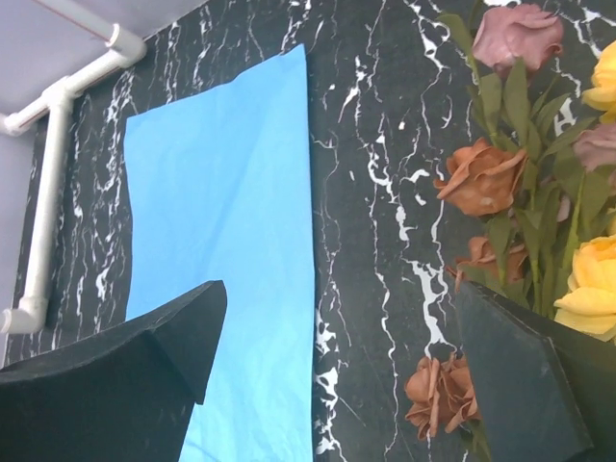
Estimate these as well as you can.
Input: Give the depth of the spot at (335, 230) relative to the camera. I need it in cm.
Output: Close to 36.3 cm.
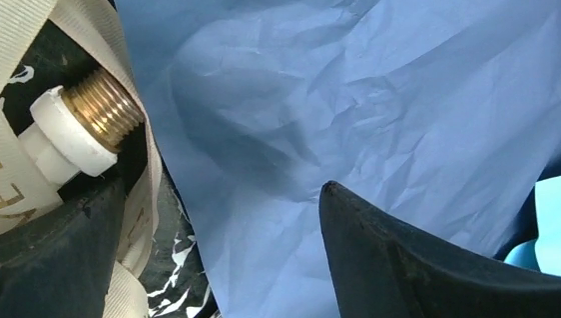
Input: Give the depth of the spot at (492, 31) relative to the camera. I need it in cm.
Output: Close to 19.3 cm.
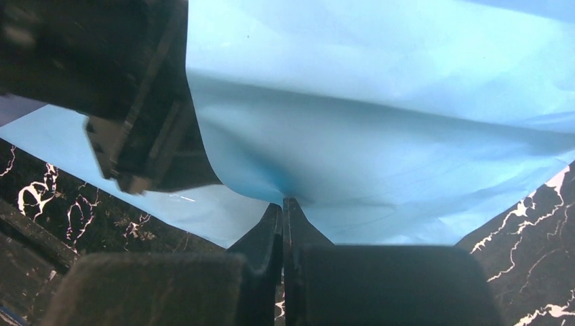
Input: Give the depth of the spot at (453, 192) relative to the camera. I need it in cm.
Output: Close to 18.2 cm.
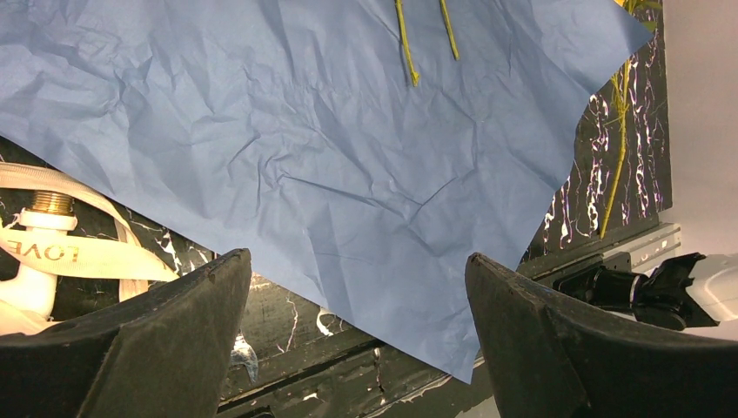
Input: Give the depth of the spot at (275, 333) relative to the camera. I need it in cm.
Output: Close to 32.6 cm.
